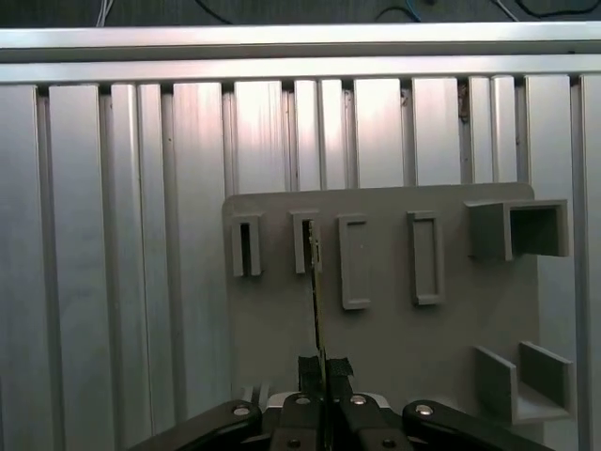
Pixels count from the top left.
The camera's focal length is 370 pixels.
How much jaw opening does the grey slot block at <426, 248> require, in millimetres? Roughly 21 mm.
What's the real length of the grey slot block at <426, 248>, longest dimension, in millimetres? Roughly 58 mm.
